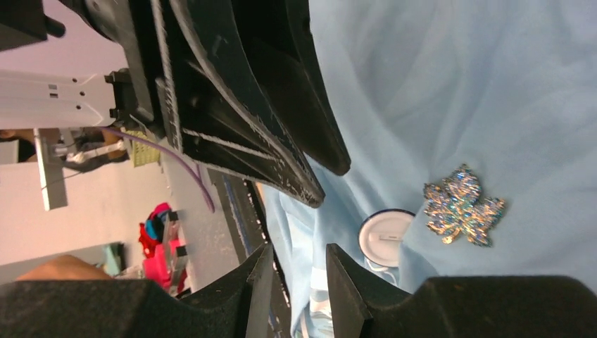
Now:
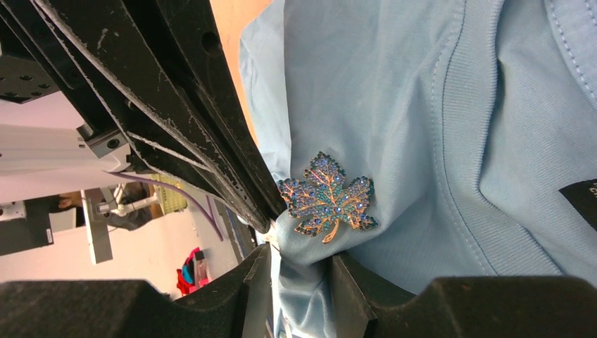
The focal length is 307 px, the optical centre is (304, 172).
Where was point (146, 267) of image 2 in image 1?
[101, 215]
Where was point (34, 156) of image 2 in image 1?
[6, 98]
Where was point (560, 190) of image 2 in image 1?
out of view
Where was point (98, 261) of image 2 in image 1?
[51, 207]
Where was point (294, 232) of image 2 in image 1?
hidden
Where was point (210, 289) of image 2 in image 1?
on the gripper
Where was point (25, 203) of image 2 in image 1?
out of view
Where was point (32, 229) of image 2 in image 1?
out of view
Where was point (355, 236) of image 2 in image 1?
hidden
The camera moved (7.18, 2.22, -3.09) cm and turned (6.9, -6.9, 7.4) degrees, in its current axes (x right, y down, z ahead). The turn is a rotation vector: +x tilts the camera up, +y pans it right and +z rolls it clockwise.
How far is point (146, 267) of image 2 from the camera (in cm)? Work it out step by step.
In image 1: (101, 215)
Lens distortion: small
With the camera's turn undone = (101, 215) rotated by (-6.9, 6.9, -7.4) degrees = (155, 272)
Disparity in x = 155 − 146 = 9 px, too small to triangulate
Depth ≈ 275.9 cm
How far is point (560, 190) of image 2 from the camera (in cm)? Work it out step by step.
In image 1: out of view, so can't triangulate
Depth ≈ 8.3 cm
